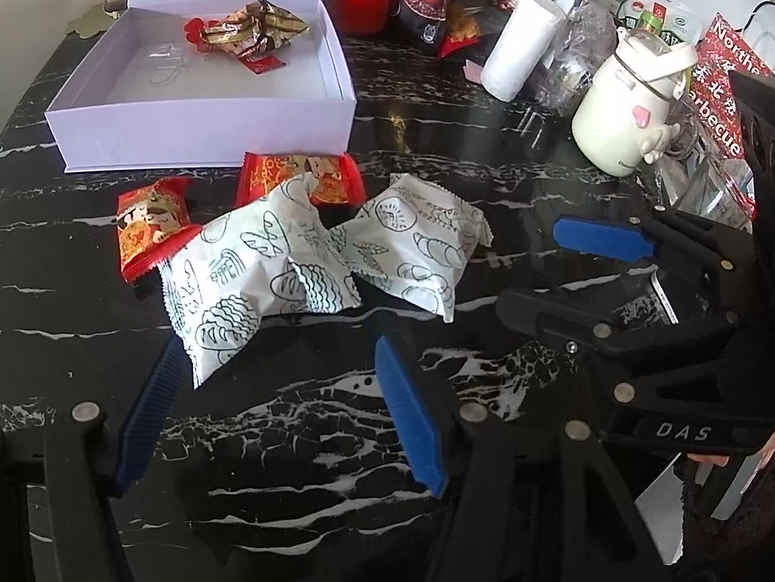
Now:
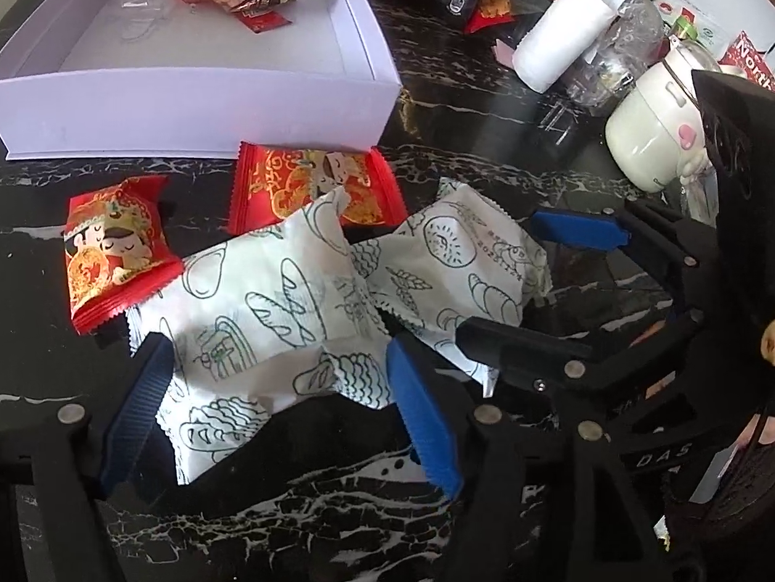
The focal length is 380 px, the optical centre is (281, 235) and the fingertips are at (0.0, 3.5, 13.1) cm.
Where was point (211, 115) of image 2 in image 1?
[222, 134]
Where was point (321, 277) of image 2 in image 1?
[289, 219]
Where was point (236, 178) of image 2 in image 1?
[241, 177]
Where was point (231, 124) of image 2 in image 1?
[238, 142]
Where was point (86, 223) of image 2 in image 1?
[133, 206]
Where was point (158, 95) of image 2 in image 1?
[184, 121]
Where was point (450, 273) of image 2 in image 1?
[399, 236]
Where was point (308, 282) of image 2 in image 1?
[280, 222]
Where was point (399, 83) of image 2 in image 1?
[356, 100]
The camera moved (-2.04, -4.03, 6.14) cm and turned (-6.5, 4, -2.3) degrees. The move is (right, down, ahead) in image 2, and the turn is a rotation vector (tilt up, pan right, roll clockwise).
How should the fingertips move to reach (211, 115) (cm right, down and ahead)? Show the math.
Match in image 1: (222, 134)
Lens distortion: small
Corrected for the turn = (222, 134) rotated by (6.5, -4, 2.3) degrees = (197, 81)
Shift in y = 81 - 115 = -34 px
Pixels from centre = 81 - 235 = -154 px
Depth = (focal length * move down - pixels from centre * move ahead) / shift = (380 * (-4.03) - (-154) * 6.14) / (-34) = (-1531.4 - (-945.56)) / (-34) = -585.84 / (-34) = 17.2 cm
Right of the camera: about -3.3 cm
Down from the camera: about -5.7 cm
From the fingertips = (right, down, depth) - fingertips = (-3.3, -5.7, 17.2) - (0.0, 3.5, 13.1) = (-3.3, -9.2, 4.1) cm
Would closing now pinch that exact spot? no
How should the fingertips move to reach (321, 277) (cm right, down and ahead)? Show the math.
Match in image 1: (289, 219)
Lens distortion: small
Corrected for the turn = (289, 219) rotated by (6.5, -4, 2.3) degrees = (264, 175)
Shift in y = 175 - 277 = -102 px
Pixels from centre = 175 - 235 = -60 px
Depth = (focal length * move down - pixels from centre * move ahead) / shift = (380 * (-4.03) - (-60) * 6.14) / (-102) = (-1531.4 - (-368.4)) / (-102) = -1163 / (-102) = 11.4 cm
Right of the camera = (x - centre x) * depth / focal length = (321 - 281) * 11.4 / 380 = 1.2 cm
Down from the camera = (y - centre y) * depth / focal length = (277 - 235) * 11.4 / 380 = 1.3 cm
From the fingertips = (right, down, depth) - fingertips = (1.2, 1.3, 11.4) - (0.0, 3.5, 13.1) = (1.2, -2.2, -1.7) cm
Would closing now pinch that exact spot? no
